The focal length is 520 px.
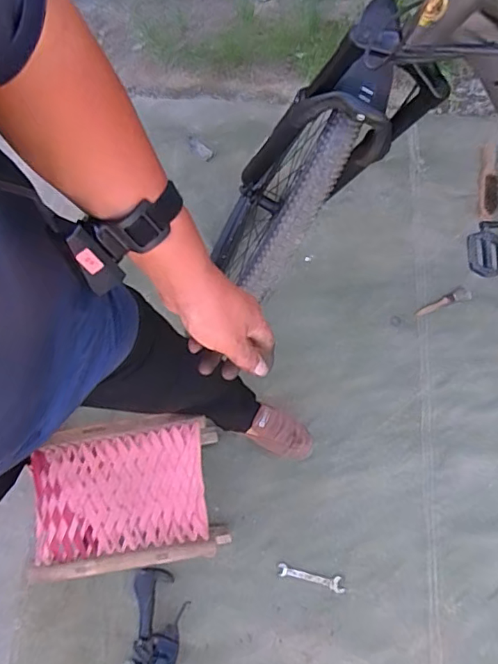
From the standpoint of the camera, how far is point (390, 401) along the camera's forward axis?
1230 mm

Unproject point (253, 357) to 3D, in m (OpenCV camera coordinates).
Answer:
(0.004, 0.025, 0.500)

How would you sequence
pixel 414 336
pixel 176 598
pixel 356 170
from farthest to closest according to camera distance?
pixel 414 336, pixel 176 598, pixel 356 170

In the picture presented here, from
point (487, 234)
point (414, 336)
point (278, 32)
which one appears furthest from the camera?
point (278, 32)

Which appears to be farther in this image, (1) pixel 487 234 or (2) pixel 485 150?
(2) pixel 485 150

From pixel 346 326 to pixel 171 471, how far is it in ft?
1.95

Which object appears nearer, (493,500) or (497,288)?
(493,500)

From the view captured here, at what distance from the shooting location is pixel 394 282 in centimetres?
133.4

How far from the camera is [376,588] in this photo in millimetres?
1126

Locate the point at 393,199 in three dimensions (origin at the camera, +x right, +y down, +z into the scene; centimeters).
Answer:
(39.4, -36.2, 140.8)

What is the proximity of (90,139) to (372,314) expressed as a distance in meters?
1.04

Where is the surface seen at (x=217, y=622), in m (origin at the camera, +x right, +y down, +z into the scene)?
(-0.068, 0.623, 1.105)

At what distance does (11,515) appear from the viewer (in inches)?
45.49

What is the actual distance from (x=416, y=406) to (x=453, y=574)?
37.1cm

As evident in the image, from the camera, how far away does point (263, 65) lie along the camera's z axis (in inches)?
60.44

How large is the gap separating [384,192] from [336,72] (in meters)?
0.78

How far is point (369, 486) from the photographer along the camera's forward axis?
3.913ft

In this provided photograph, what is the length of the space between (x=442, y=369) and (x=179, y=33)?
1253 mm

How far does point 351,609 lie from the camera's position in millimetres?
1118

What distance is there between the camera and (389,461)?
1.20m

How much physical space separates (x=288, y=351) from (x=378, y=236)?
1.352ft

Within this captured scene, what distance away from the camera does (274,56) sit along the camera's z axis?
5.025ft

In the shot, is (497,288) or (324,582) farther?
(497,288)
